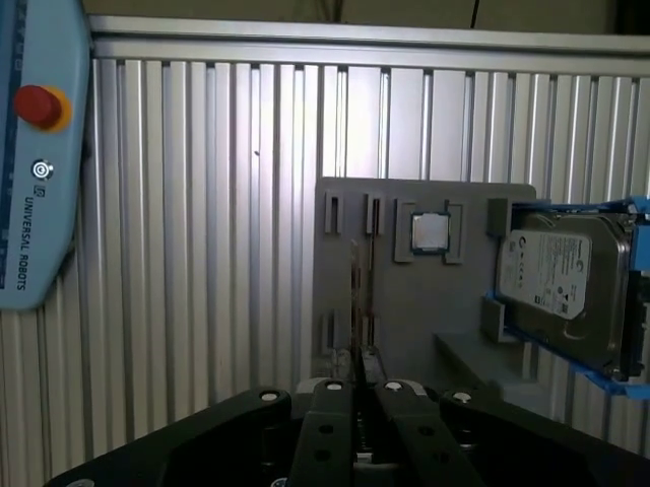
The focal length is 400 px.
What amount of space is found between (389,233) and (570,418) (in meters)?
0.27

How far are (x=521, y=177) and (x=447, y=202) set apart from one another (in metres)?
0.08

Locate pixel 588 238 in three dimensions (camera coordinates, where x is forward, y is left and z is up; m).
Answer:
(0.253, -0.167, 0.006)

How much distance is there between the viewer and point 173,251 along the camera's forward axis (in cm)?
36.9

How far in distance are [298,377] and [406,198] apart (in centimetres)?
19.7

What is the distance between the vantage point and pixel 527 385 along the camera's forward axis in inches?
9.67

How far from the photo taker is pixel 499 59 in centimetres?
36.3

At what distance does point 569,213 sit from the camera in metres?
0.27

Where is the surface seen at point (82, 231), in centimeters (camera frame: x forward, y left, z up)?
(36.4, 22.2, 1.5)

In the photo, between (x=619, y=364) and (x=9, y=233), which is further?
(x=9, y=233)

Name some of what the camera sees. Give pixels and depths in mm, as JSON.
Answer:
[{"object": "ram", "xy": [354, 289], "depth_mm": 368}, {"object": "pendant", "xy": [36, 152], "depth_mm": 325}, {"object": "ribbed table", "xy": [204, 203], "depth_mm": 365}, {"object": "drive", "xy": [564, 275], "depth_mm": 275}, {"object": "CPU", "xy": [429, 231], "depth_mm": 356}, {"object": "grey holder", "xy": [406, 336], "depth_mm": 376}]

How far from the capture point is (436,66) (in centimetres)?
36.2

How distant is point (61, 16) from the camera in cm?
31.4

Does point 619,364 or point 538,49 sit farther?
point 538,49

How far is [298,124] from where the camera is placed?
1.189 feet

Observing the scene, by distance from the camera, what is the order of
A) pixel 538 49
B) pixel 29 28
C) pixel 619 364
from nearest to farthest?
pixel 619 364
pixel 29 28
pixel 538 49

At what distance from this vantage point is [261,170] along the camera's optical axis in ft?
1.20

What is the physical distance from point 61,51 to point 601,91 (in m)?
0.47
